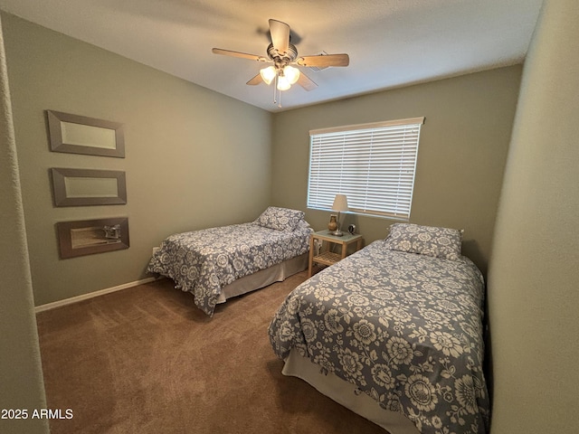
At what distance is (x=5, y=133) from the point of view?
17.1 inches

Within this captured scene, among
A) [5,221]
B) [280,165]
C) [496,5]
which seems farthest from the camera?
[280,165]

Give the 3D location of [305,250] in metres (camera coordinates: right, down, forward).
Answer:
(0.23, 0.50, 3.23)

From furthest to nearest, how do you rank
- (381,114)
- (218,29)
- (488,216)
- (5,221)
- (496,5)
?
(381,114) → (488,216) → (218,29) → (496,5) → (5,221)

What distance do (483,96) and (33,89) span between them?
162 inches

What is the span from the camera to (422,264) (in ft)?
6.37

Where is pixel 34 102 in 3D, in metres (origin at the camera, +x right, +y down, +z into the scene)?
(-2.18, -0.98, 1.89)

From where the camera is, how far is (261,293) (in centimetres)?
263

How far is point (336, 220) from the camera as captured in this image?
10.4ft

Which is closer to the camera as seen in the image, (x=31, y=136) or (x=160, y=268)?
(x=31, y=136)

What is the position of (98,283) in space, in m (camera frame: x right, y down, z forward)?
(-2.07, 0.72, 2.39)

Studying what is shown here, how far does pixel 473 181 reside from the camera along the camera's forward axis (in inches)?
91.0

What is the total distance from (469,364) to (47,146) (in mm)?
3361

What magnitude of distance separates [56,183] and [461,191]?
4009mm

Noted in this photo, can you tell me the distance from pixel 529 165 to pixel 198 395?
223 cm

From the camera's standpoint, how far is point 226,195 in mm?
3439

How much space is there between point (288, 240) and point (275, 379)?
1.64 m

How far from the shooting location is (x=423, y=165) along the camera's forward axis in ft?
8.52

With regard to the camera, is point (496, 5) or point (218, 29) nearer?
point (496, 5)

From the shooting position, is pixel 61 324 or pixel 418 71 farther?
pixel 418 71

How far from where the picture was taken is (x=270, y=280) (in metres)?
2.85

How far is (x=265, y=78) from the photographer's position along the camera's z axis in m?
1.89

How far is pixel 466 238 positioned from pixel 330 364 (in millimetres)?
2104
